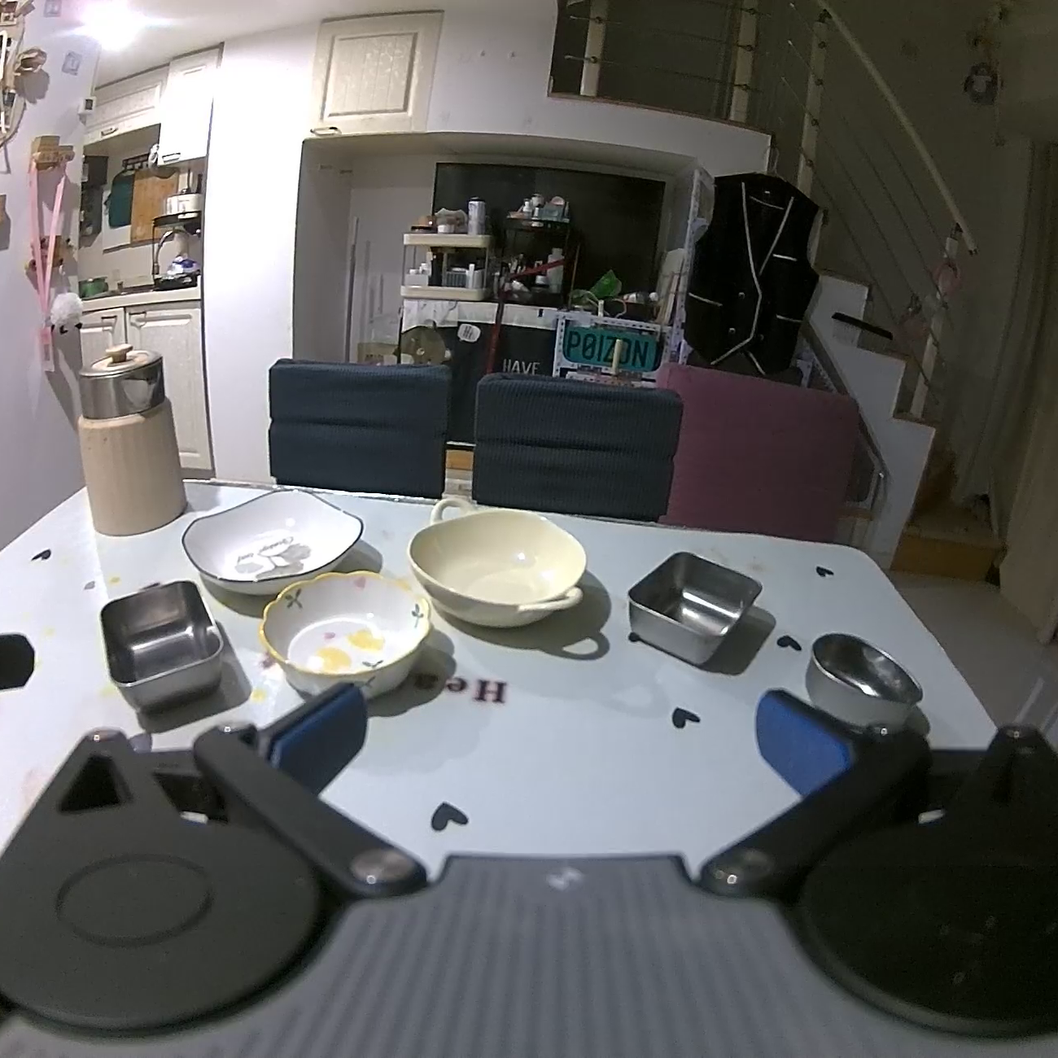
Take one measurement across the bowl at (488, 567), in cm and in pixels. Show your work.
Real size ~ 17.5 cm
Opposite edges: (408, 551), (578, 582)
Size in the image = sqrt((578 - 408)**2 + (582 - 551)**2) = 173 px
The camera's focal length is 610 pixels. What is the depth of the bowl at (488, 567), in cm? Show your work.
Depth = focal length * real size / size in the image = 610 * 17.5 / 173 = 61.7 cm
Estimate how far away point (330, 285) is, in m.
2.24
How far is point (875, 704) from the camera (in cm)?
48.4
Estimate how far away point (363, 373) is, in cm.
106.1
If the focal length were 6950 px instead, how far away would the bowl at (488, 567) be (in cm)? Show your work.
Depth = focal length * real size / size in the image = 6950 * 17.5 / 173 = 703.0 cm
